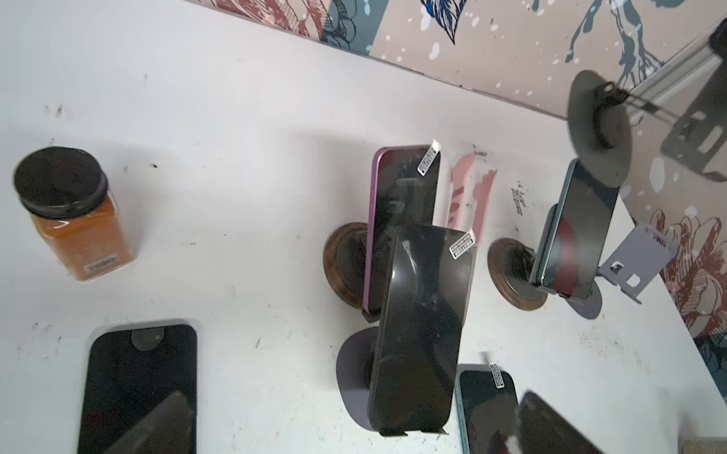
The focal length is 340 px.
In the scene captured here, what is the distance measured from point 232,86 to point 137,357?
300 millimetres

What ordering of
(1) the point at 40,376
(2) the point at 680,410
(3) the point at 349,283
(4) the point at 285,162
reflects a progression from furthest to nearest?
(2) the point at 680,410 → (4) the point at 285,162 → (3) the point at 349,283 → (1) the point at 40,376

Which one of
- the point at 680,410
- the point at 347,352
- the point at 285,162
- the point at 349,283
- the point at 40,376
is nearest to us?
the point at 40,376

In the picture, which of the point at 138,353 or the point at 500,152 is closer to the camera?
the point at 138,353

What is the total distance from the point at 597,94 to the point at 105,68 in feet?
1.546

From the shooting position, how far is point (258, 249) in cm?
33.4

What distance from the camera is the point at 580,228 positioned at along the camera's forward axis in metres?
0.399

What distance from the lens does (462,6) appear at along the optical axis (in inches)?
21.33

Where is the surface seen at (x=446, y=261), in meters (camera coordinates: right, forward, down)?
(0.064, 0.269, 0.025)

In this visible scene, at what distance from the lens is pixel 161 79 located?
371 millimetres

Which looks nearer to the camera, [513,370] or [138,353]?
[138,353]

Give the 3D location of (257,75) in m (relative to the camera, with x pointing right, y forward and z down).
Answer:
(-0.139, 0.432, -0.186)

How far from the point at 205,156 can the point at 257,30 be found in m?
0.224

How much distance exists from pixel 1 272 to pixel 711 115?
49.4 centimetres

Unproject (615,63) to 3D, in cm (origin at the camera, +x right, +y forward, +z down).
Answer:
(48.0, 65.8, -29.5)

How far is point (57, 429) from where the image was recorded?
0.224 m

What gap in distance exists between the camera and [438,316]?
268mm

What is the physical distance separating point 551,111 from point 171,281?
2.581 ft

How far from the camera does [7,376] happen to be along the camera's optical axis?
22.4 cm

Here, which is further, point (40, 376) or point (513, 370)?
point (513, 370)

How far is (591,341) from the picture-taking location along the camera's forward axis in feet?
1.529

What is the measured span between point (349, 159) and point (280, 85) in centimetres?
13.2

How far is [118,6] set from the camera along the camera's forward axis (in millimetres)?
391
